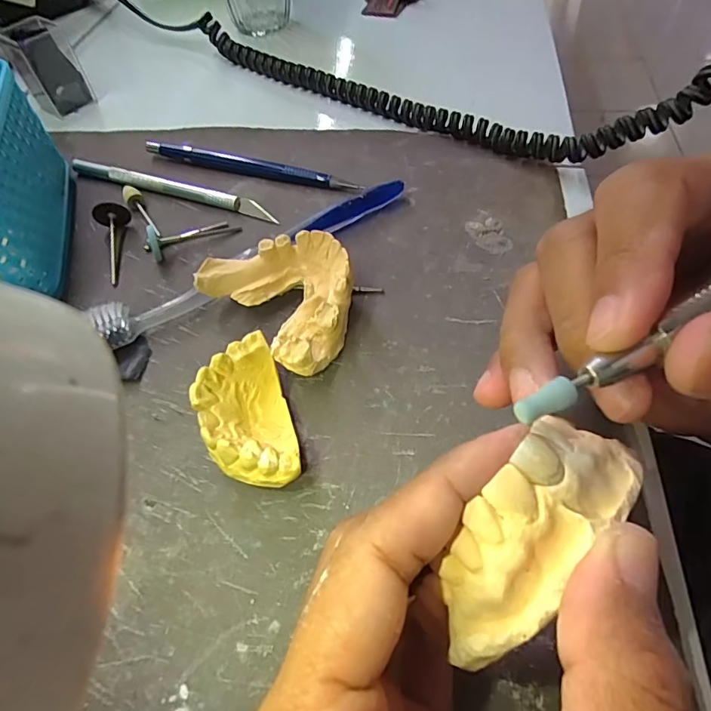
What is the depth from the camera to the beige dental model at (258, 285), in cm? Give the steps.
Edges: (195, 286), (352, 286)
True size across the view ≈ 6.9 cm
Apparent size = 352 - 195 = 157 px
Focal length ≈ 470 px
Distance = focal length · true size / apparent size = 470 · 6.9 / 157 = 20.7 cm
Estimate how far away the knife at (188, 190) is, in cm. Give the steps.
Edges: (71, 162), (269, 213)
True size across the view ≈ 11.7 cm
Apparent size = √((269 - 71)² + (213 - 162)²) = 204 px
Distance = focal length · true size / apparent size = 470 · 11.7 / 204 = 27.0 cm
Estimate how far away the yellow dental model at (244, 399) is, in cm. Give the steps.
Edges: (232, 342), (279, 488)
True size across the view ≈ 5.6 cm
Apparent size = √((279 - 232)² + (488 - 342)²) = 153 px
Distance = focal length · true size / apparent size = 470 · 5.6 / 153 = 17.2 cm
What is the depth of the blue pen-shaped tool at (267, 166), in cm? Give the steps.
Edges: (146, 147), (362, 188)
True size across the view ≈ 13.0 cm
Apparent size = √((362 - 146)² + (188 - 147)²) = 220 px
Distance = focal length · true size / apparent size = 470 · 13.0 / 220 = 27.8 cm
